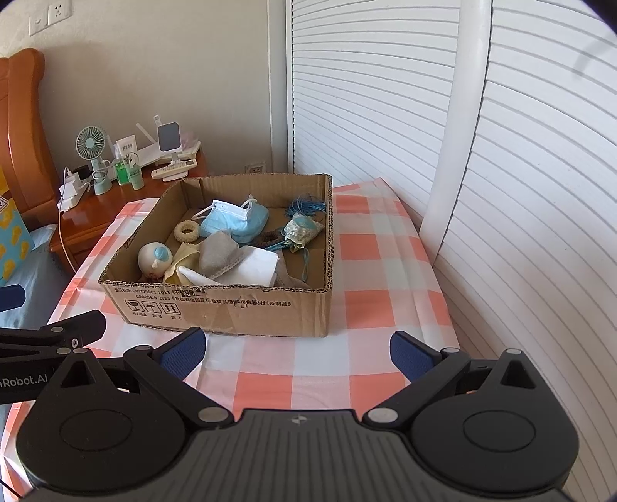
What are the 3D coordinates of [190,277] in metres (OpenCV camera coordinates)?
(-0.118, 0.014, 0.300)

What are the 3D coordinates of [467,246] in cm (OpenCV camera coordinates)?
(23.8, -2.6, 35.6)

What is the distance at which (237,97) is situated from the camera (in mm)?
886

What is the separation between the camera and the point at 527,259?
0.855ft

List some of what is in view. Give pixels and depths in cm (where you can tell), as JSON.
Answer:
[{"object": "round plush toy", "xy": [155, 257], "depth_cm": 31.5}, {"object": "grey cloth", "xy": [217, 251], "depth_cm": 33.5}, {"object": "blue face mask", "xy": [235, 220], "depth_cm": 37.8}, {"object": "cream ring", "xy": [187, 230]}, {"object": "small patterned pouch", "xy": [303, 231], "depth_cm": 37.5}, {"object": "white folded cloth", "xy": [254, 268], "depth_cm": 32.7}]

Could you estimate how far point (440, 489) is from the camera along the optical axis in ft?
0.11

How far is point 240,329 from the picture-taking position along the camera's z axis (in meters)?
0.29

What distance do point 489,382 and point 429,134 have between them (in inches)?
17.78

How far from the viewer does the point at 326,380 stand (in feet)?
0.88

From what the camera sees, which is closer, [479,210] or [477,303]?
[479,210]

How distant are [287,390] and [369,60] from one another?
0.60 m

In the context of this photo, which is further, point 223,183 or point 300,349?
point 223,183

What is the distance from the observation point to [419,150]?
0.44 m

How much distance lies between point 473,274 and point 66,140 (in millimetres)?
1218

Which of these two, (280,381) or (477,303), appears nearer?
(280,381)

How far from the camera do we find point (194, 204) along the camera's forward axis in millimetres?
472

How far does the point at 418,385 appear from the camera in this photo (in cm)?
6.7

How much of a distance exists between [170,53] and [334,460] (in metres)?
1.06
